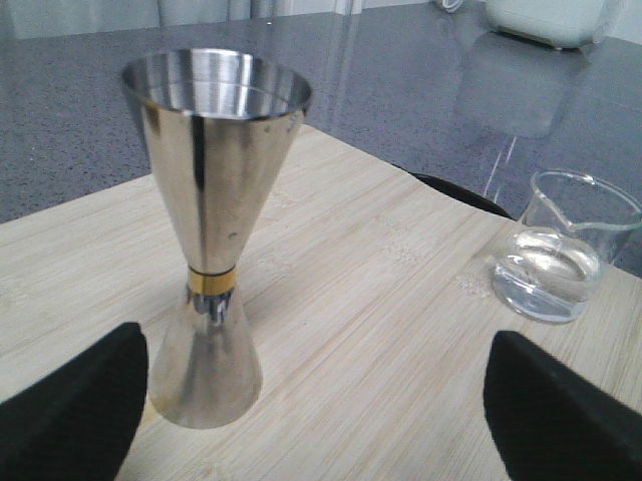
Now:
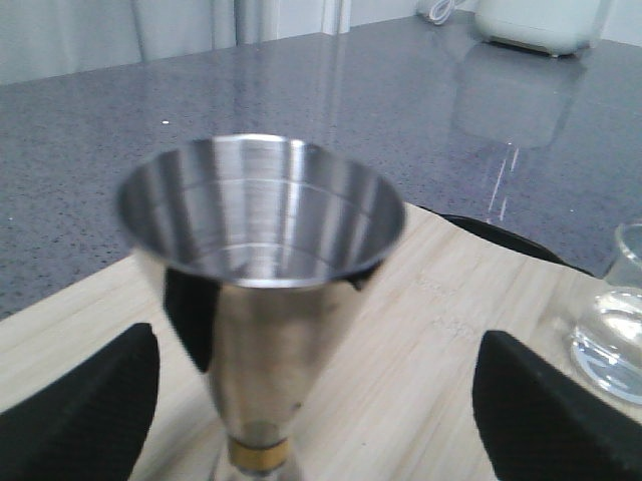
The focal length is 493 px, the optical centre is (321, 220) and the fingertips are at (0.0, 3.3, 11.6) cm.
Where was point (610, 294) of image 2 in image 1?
[526, 233]
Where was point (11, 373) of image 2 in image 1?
[28, 253]
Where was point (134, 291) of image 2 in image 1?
[134, 206]
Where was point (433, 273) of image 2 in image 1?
[392, 215]
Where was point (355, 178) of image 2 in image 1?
[279, 78]
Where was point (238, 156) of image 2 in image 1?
[207, 65]
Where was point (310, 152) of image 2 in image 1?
[255, 64]
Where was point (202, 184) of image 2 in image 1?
[181, 82]
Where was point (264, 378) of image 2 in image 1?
[208, 202]
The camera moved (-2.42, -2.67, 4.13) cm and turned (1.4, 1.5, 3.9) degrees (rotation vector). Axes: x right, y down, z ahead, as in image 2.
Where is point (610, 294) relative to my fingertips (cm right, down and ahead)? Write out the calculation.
Match in image 1: (526, 233)
Lens distortion: small
With the camera's turn undone = (526, 233) rotated by (-1.4, -1.5, -3.9) degrees = (512, 231)
Disparity in x = 512 - 610 = -98 px
Pixels from centre = 512 - 321 = 191 px
Depth = (focal length · move right - pixels from centre · move ahead) / disparity = (493 · (-2.42) - 191 · 4.13) / (-98) = (-1193.06 - 788.83) / (-98) = -1981.89 / (-98) = 20.2 cm
Right of the camera = (x - centre x) · depth / focal length = (610 - 321) · 20.2 / 493 = 11.8 cm
Down from the camera = (y - centre y) · depth / focal length = (294 - 220) · 20.2 / 493 = 3.0 cm
From the fingertips = (right, down, depth) - fingertips = (11.8, 3.0, 20.2) - (0.0, 3.3, 11.6) = (11.8, -0.3, 8.6) cm
Would the fingertips close on that exact spot? no
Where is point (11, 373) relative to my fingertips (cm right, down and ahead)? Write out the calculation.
Match in image 1: (28, 253)
Lens distortion: small
With the camera's turn undone = (28, 253) rotated by (-1.4, -1.5, -3.9) degrees = (13, 286)
Disparity in y = 286 - 373 = -87 px
Pixels from centre = 286 - 220 = 66 px
Depth = (focal length · move down - pixels from centre · move ahead) / disparity = (493 · (-2.67) - 66 · 4.13) / (-87) = (-1316.31 - 272.58) / (-87) = -1588.89 / (-87) = 18.3 cm
Right of the camera = (x - centre x) · depth / focal length = (11 - 321) · 18.3 / 493 = -11.5 cm
Down from the camera = (y - centre y) · depth / focal length = (373 - 220) · 18.3 / 493 = 5.7 cm
From the fingertips = (right, down, depth) - fingertips = (-11.5, 5.7, 18.3) - (0.0, 3.3, 11.6) = (-11.5, 2.4, 6.7) cm
Would the fingertips close on that exact spot? no
